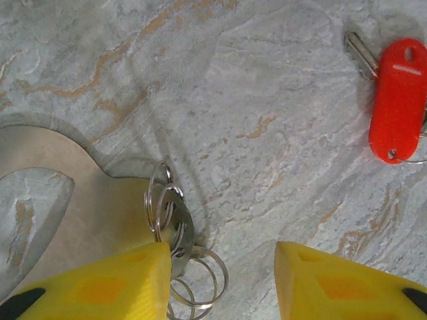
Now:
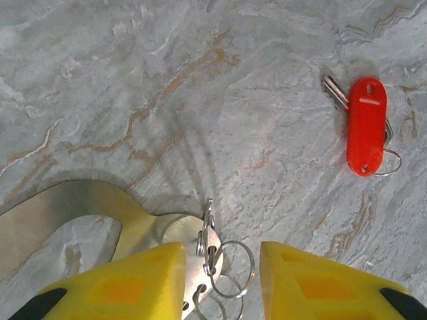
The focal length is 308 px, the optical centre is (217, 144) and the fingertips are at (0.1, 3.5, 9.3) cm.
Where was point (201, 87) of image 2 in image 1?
[187, 31]
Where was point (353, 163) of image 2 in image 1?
[377, 145]
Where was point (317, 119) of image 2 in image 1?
[334, 86]
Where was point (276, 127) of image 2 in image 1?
[280, 90]
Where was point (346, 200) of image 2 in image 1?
[364, 192]
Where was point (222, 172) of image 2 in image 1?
[207, 137]
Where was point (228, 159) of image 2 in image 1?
[215, 123]
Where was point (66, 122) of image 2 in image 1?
[24, 57]
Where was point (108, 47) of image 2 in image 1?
out of view
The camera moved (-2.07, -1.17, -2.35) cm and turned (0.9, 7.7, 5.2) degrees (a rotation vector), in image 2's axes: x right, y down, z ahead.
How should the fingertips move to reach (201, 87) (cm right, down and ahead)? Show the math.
Match in image 1: (187, 31)
Lens distortion: small
Corrected for the turn = (187, 31) rotated by (-0.9, -7.7, -5.2) degrees = (135, 39)
Parallax in x = 135 - 201 = -66 px
Pixels from centre = 135 - 217 = -82 px
Depth = (focal length × move right - pixels from centre × move ahead) / parallax = (308 × (-2.07) - (-82) × (-2.35)) / (-66) = (-637.56 - 192.7) / (-66) = -830.26 / (-66) = 12.6 cm
Right of the camera = (x - centre x) × depth / focal length = (201 - 217) × 12.6 / 308 = -0.7 cm
Down from the camera = (y - centre y) × depth / focal length = (87 - 144) × 12.6 / 308 = -2.3 cm
From the fingertips = (right, down, depth) - fingertips = (-0.7, -2.3, 12.6) - (0.1, 3.5, 9.3) = (-0.8, -5.8, 3.3) cm
Between the fingers? no
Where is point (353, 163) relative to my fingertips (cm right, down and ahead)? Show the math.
Match in image 1: (377, 145)
Lens distortion: small
Corrected for the turn = (377, 145) rotated by (-0.9, -7.7, -5.2) degrees = (327, 138)
Parallax in x = 327 - 353 = -26 px
Pixels from centre = 327 - 217 = 110 px
Depth = (focal length × move right - pixels from centre × move ahead) / parallax = (308 × (-2.07) - 110 × (-2.35)) / (-26) = (-637.56 - (-258.5)) / (-26) = -379.06 / (-26) = 14.6 cm
Right of the camera = (x - centre x) × depth / focal length = (353 - 217) × 14.6 / 308 = 6.4 cm
Down from the camera = (y - centre y) × depth / focal length = (163 - 144) × 14.6 / 308 = 0.9 cm
From the fingertips = (right, down, depth) - fingertips = (6.4, 0.9, 14.6) - (0.1, 3.5, 9.3) = (6.3, -2.6, 5.3) cm
Between the fingers? no
